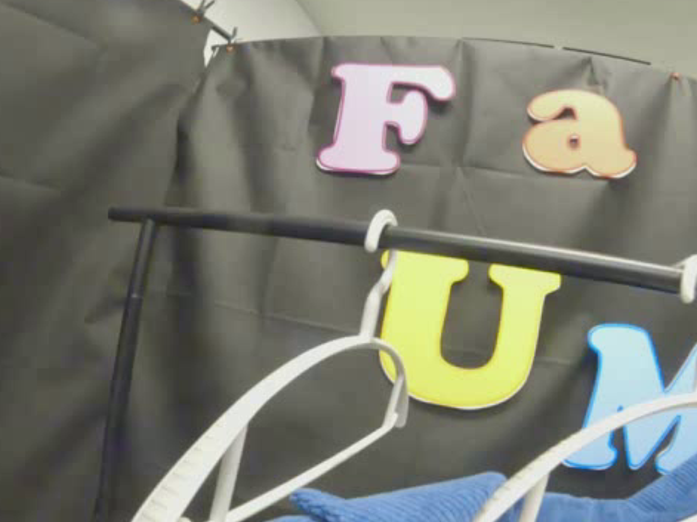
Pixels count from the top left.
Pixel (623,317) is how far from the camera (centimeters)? 79.5 centimetres
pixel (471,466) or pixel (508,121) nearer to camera Pixel (471,466)
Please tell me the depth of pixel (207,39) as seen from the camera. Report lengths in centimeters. 127.8 centimetres
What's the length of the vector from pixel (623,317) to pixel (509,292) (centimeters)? 24.2 centimetres
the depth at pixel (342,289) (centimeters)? 91.8 centimetres
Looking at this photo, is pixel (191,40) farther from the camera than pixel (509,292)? Yes
